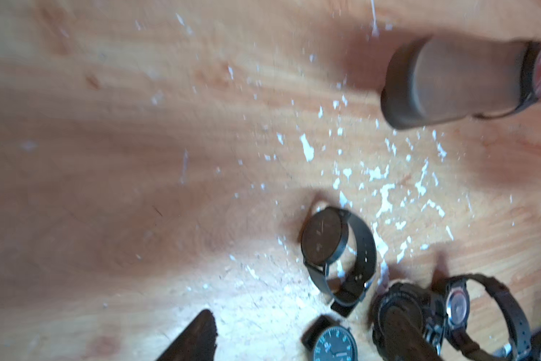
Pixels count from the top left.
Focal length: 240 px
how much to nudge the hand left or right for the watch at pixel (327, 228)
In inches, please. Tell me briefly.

Should be 0.8 inches to the right.

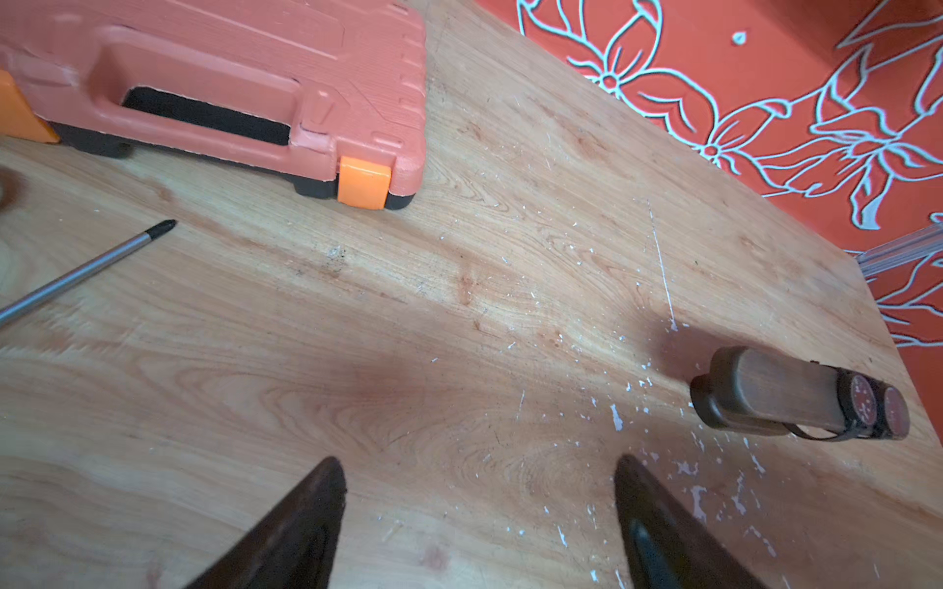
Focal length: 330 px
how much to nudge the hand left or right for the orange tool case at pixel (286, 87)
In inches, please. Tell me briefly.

Should be 4.4 inches to the left.

